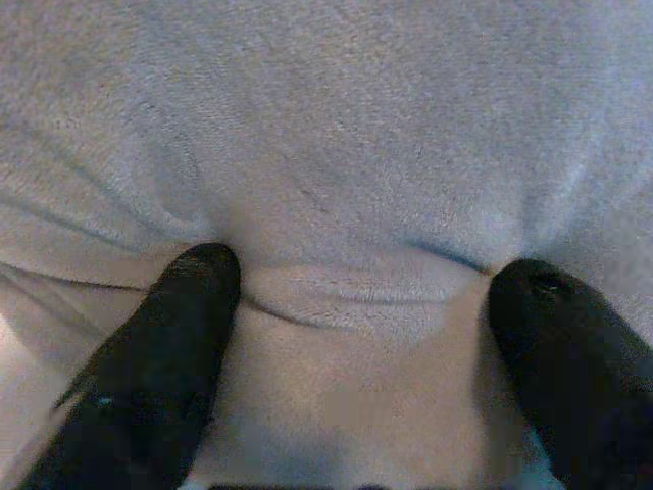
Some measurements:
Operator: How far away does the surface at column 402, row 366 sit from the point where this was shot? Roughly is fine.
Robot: around 9 cm
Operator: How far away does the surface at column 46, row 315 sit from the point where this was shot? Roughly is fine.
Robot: around 10 cm
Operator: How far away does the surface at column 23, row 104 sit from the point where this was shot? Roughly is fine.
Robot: around 7 cm
